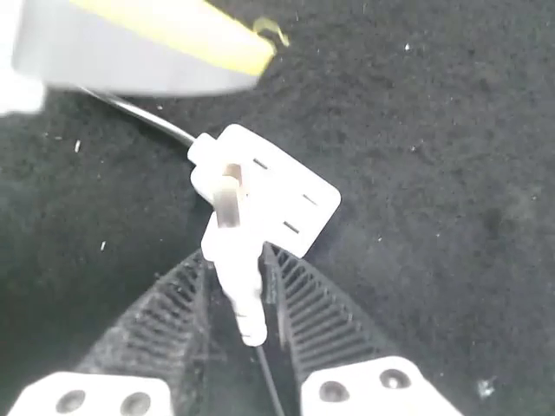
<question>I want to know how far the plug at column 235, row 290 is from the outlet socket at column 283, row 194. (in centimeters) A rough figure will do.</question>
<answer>4 centimeters</answer>
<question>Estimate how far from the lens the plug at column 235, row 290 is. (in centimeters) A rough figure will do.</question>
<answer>12 centimeters</answer>
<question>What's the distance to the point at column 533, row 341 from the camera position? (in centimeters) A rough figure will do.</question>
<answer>16 centimeters</answer>
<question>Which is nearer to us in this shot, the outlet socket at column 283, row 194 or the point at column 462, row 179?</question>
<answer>the outlet socket at column 283, row 194</answer>
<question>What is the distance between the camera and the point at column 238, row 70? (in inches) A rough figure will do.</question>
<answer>4 inches</answer>
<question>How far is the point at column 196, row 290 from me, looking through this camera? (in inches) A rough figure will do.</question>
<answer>4 inches</answer>
